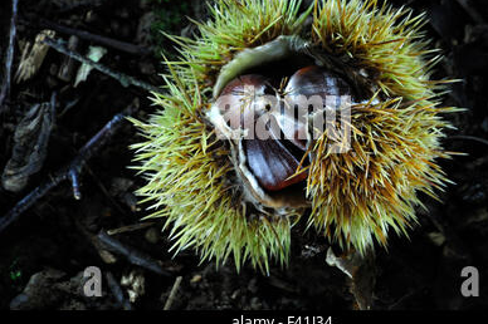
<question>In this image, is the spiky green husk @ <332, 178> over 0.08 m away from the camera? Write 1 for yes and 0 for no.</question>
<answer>1</answer>
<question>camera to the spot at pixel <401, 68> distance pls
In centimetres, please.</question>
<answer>Close to 13.1 cm.</answer>
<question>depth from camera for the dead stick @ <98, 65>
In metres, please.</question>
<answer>Close to 0.161 m.</answer>
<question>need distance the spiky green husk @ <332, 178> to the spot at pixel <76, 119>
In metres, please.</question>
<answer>I get 0.085 m.</answer>
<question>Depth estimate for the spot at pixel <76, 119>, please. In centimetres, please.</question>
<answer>16.6 cm or so.</answer>
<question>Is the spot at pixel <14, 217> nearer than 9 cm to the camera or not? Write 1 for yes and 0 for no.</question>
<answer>0</answer>
